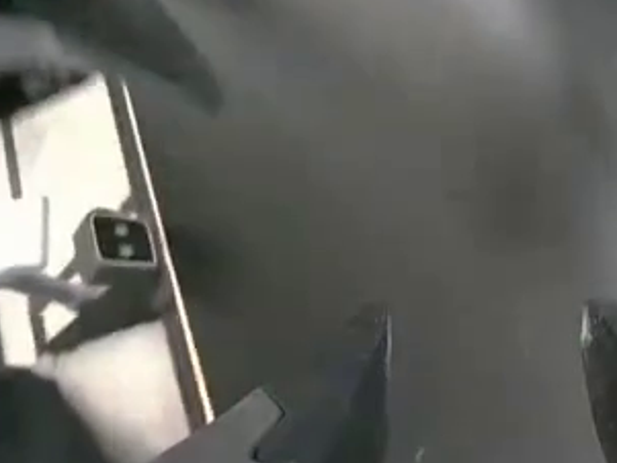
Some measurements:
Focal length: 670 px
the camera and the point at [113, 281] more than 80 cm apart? no
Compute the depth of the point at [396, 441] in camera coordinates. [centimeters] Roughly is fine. roughly 31 cm
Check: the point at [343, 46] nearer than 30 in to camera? yes
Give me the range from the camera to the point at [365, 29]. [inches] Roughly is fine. roughly 14 in
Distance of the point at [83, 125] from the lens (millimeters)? roughly 525 mm
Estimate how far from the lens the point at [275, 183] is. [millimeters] roughly 384 mm
